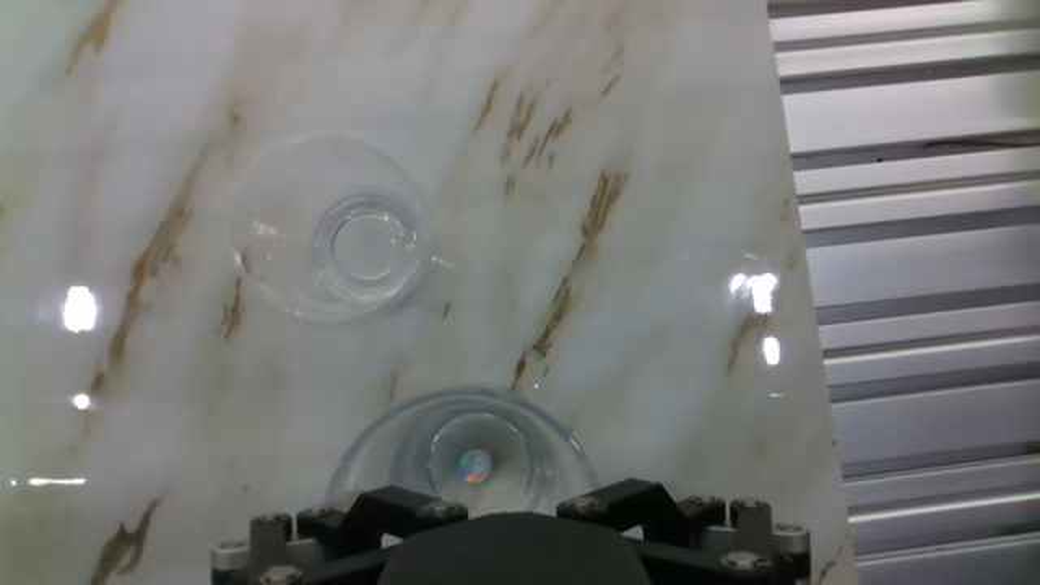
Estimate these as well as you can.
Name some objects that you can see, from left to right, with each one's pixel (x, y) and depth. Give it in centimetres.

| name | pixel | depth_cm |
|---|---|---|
| clear glass bowl | [327, 226] | 36.3 |
| clear glass bowl | [481, 450] | 36.1 |

